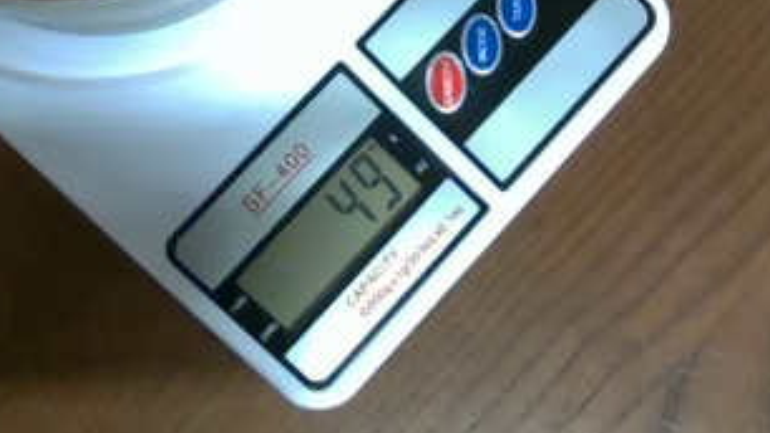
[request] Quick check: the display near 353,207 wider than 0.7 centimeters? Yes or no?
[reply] yes
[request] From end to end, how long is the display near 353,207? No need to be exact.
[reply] around 5 centimeters
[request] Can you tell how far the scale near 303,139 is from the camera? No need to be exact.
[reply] around 21 centimeters
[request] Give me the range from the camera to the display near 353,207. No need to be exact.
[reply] around 21 centimeters
